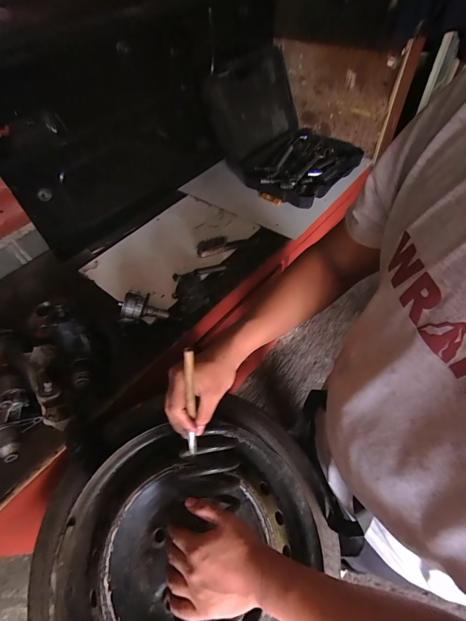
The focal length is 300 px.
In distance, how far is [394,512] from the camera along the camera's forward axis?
29.7cm

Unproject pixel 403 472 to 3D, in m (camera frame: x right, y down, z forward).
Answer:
(0.154, 0.147, 0.269)

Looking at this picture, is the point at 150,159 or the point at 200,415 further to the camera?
the point at 150,159

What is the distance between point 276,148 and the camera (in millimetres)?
1203

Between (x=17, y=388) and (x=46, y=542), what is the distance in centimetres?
30.9

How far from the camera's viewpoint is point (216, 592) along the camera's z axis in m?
0.330

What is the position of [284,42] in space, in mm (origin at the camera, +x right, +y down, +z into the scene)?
(206, -1065, 1183)

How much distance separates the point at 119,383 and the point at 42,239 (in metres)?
0.583

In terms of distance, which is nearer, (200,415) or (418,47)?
(200,415)

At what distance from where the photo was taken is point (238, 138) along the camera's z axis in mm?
1139

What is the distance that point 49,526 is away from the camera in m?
0.581

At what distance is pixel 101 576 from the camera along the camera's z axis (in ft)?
1.354

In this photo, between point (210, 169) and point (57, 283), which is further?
point (210, 169)

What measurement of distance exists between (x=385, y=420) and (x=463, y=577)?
13.3cm

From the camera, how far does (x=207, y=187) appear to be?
3.928 ft

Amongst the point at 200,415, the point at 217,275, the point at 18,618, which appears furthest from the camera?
the point at 18,618

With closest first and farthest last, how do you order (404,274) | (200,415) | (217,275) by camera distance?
(404,274) → (200,415) → (217,275)

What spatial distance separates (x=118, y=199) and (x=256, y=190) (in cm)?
50.8

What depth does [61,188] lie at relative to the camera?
2.953 ft

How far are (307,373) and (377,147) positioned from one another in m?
1.006

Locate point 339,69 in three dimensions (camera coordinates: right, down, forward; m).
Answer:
(0.376, -0.850, 1.049)

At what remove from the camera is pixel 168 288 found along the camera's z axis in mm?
896

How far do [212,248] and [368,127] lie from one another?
816mm
